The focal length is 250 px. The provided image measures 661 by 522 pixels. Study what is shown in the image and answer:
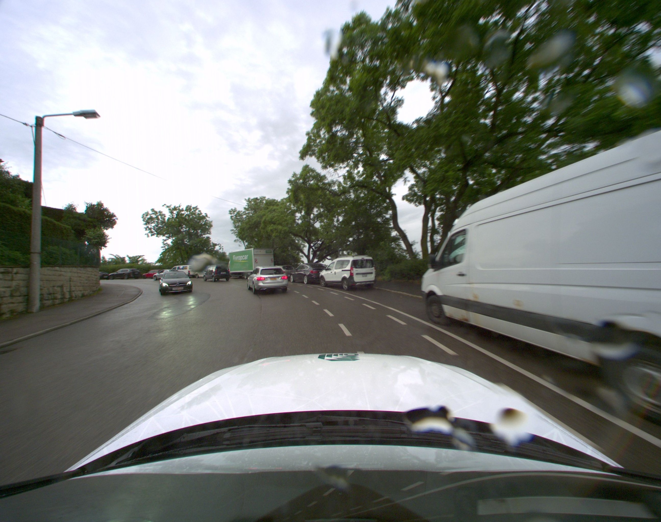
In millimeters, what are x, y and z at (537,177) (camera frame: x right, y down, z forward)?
(2737, -1097, 3337)

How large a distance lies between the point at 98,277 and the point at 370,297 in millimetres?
20153

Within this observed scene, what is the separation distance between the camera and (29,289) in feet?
32.1

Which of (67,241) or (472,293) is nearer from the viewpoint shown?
(472,293)

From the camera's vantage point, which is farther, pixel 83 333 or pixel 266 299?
pixel 266 299

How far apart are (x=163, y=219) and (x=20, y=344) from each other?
1774 inches

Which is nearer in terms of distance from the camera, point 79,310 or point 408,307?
point 408,307

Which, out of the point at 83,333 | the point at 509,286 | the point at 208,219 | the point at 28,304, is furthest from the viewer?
the point at 208,219

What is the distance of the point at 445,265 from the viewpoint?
5284mm

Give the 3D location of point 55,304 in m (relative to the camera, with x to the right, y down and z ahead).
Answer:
(-12.81, 2.06, 11.35)

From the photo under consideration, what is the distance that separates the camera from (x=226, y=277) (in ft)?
85.0

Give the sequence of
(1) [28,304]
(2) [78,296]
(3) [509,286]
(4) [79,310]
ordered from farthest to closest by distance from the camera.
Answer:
(2) [78,296] → (4) [79,310] → (1) [28,304] → (3) [509,286]

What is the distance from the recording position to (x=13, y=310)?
29.7 feet

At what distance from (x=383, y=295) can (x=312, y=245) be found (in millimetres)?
22328

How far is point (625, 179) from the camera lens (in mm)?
2353

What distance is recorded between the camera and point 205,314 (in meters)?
8.59

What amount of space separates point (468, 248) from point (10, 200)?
2039 centimetres

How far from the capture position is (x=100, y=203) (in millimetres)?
17152

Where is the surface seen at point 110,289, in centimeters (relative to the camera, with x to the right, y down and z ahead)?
(-1975, 256, 2170)

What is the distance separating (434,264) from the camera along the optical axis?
5578 mm

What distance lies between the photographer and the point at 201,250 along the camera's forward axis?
138 feet

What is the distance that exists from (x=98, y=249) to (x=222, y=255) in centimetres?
2557

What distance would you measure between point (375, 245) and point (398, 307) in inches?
588
